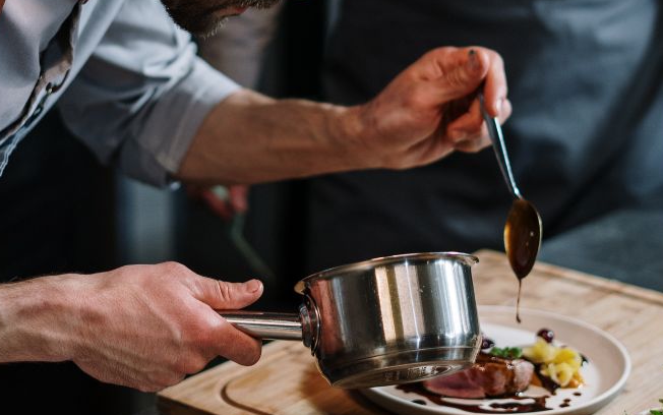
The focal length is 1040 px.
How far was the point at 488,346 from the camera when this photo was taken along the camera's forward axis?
1386mm

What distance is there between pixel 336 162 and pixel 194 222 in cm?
181

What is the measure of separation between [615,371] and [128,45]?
2.94ft

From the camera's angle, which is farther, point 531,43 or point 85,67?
point 531,43

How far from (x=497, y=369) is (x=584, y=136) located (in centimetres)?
129

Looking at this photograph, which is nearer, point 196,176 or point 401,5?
point 196,176

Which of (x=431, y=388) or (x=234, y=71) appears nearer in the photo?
(x=431, y=388)

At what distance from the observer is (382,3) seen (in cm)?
240

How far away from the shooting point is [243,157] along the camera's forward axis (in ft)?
5.79

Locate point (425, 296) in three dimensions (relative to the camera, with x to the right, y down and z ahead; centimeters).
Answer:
(10, 9, 109)

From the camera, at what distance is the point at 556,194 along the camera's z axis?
246 cm

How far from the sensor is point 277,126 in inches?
68.6

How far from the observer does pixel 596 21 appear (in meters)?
2.41

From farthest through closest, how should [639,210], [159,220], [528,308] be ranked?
[159,220] > [639,210] > [528,308]

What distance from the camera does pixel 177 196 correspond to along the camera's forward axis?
11.2 ft

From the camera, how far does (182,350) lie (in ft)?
3.58

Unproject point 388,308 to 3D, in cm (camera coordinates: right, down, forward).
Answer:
(6, 10, 107)

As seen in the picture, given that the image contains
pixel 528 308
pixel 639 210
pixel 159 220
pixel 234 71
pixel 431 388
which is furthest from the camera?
pixel 159 220

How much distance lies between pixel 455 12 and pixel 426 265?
1367 mm

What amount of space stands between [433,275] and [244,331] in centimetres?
21

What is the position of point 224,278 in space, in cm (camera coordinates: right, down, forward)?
(-37, 25, 361)

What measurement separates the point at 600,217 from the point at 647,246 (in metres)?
0.57

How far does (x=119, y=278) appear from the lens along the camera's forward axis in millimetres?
1093
